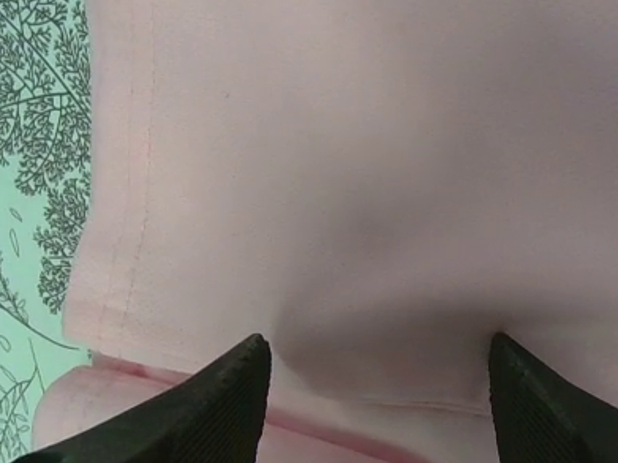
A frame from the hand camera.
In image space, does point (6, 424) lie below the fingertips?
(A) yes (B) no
A
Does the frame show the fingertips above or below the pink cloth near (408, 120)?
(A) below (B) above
A
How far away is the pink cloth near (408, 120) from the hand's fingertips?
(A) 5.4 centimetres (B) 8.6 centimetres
A
